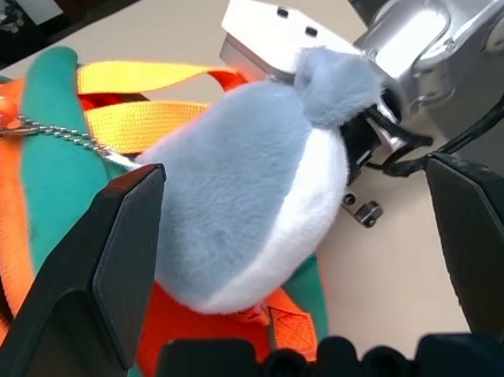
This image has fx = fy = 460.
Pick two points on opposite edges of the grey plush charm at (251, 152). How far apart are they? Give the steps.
True size: about 5.9 cm
Edges: (216, 104), (318, 243)
Size in the image = sqrt((318 - 216)^2 + (243 - 104)^2) = 172 px
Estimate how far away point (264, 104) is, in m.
0.15
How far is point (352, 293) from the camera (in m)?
0.34
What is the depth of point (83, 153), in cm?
16.5
